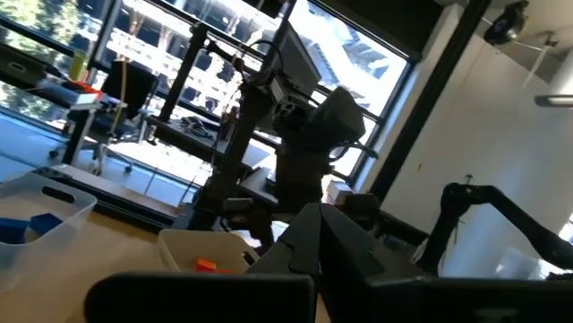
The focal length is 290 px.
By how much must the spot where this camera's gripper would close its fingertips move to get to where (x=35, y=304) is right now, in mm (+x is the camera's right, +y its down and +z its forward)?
(-361, 175, 287)

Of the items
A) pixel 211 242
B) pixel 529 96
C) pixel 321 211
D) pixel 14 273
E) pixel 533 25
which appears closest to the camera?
pixel 321 211

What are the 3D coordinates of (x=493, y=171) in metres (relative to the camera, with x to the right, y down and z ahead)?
(2.366, 0.088, 3.314)

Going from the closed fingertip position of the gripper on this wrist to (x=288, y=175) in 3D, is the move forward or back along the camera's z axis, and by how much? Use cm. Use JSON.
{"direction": "forward", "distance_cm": 28.5}

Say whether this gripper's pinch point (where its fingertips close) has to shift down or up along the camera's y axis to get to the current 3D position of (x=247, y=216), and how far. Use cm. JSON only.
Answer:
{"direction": "down", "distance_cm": 5.0}

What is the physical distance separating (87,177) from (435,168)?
133.26 inches

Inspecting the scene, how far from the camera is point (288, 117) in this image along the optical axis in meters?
0.460

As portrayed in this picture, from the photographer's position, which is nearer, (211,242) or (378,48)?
(211,242)

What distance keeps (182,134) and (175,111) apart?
0.161 metres

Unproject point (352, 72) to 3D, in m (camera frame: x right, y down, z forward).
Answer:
(0.768, -1.118, 3.516)

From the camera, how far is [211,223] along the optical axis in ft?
2.309

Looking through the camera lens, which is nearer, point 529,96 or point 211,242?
point 211,242

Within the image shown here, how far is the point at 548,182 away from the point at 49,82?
4.711 meters

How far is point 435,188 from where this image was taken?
11.057ft

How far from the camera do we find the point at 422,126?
718 mm

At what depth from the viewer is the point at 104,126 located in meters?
2.522

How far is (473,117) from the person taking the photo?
317.1cm

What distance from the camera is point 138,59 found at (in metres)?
3.158

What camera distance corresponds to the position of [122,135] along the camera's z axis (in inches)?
115.31

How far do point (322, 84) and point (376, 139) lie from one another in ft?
3.179

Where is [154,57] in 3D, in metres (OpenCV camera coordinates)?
(-1.495, -1.177, 3.186)

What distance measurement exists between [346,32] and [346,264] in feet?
12.238

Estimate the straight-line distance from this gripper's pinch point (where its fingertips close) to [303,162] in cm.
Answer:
28.8

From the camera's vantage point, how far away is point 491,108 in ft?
10.329

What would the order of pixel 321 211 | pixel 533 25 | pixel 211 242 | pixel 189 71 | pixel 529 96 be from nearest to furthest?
pixel 321 211
pixel 211 242
pixel 189 71
pixel 533 25
pixel 529 96

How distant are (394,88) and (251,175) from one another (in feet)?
9.449
